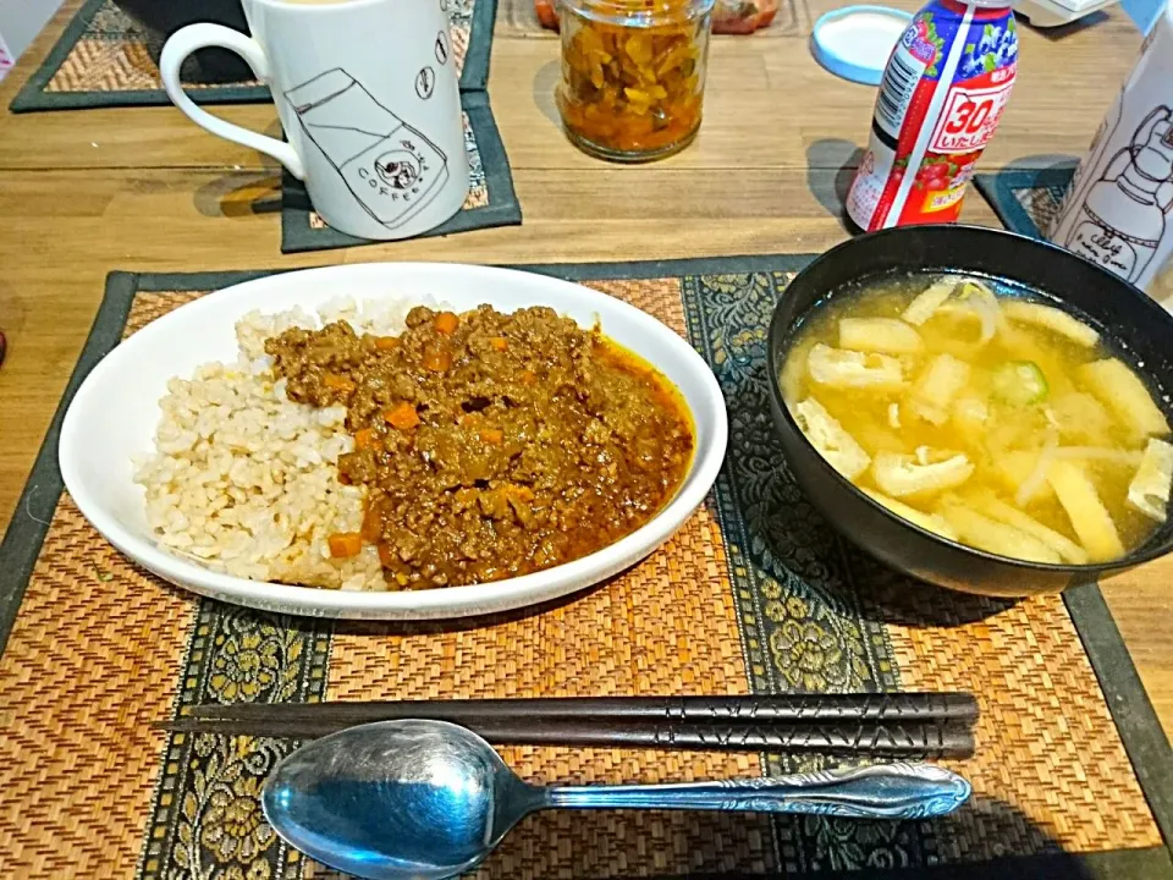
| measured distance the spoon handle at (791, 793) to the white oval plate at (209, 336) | 25 centimetres |
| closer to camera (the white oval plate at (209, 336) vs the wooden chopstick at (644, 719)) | the wooden chopstick |
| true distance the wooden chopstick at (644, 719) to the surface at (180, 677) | 14 centimetres |
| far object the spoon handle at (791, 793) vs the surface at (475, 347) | the surface at (475, 347) |
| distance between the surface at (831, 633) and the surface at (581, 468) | 9 centimetres |
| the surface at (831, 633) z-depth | 32 centimetres |
